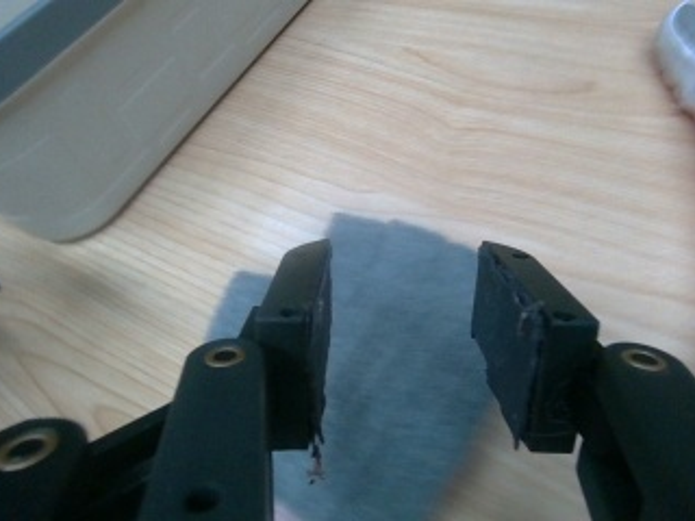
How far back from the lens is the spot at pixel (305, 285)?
83 millimeters
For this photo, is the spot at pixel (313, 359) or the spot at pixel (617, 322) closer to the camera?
The spot at pixel (313, 359)
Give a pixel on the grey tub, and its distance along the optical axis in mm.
(61, 120), 184 millimeters
